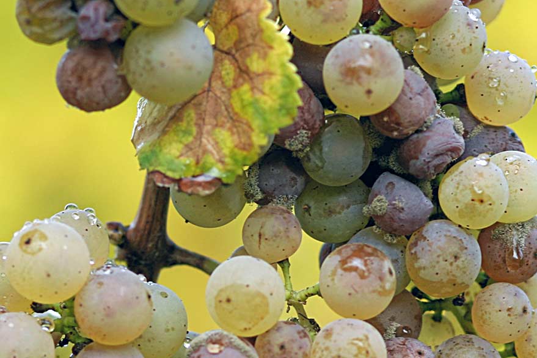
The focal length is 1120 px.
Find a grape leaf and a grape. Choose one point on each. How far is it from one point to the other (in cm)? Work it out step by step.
Grape leaf: at (225, 96), depth ~ 20.5 cm
Grape: at (167, 62), depth ~ 19.1 cm
Offset across the image ~ 1.0 cm
Depth offset = 20.5 - 19.1 = 1.4 cm
Total distance = sqrt(offset across the image**2 + depth offset**2) = sqrt(1.0**2 + 1.4**2) = 1.7 cm
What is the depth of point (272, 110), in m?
0.20
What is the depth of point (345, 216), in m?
0.23
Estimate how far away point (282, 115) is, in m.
0.20
